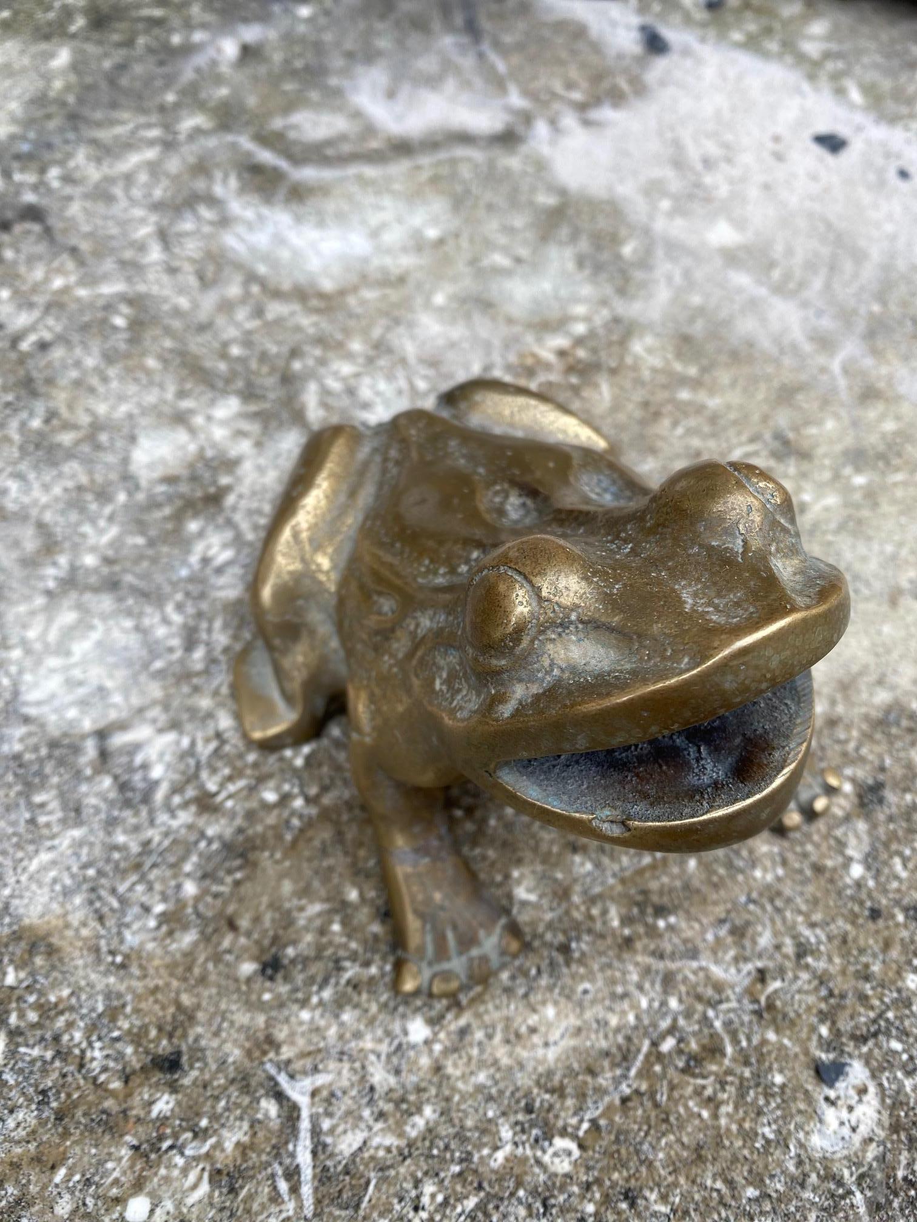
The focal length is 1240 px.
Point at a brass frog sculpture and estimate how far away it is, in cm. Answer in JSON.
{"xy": [535, 645], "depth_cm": 22.8}
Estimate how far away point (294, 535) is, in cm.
31.5
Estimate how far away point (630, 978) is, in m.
0.306
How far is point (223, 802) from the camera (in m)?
0.328
